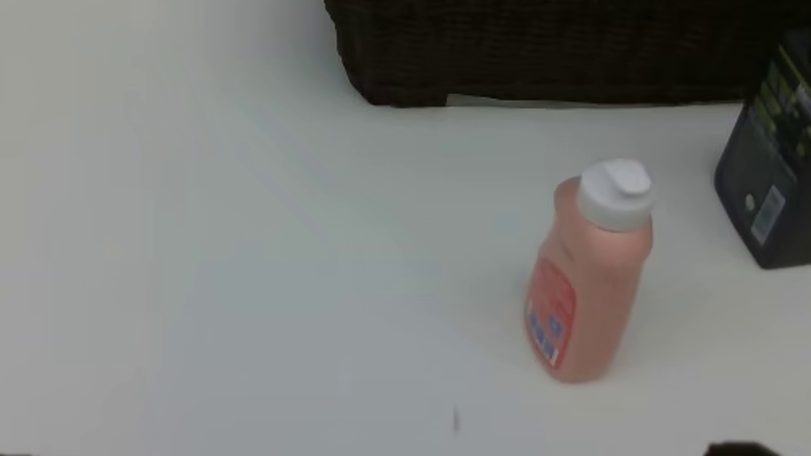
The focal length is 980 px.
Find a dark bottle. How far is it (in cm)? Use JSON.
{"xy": [785, 172], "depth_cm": 45.1}
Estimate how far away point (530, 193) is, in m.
0.52
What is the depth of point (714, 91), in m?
0.55
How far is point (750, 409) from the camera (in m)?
0.43
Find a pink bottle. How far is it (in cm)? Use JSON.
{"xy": [594, 248], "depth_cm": 37.9}
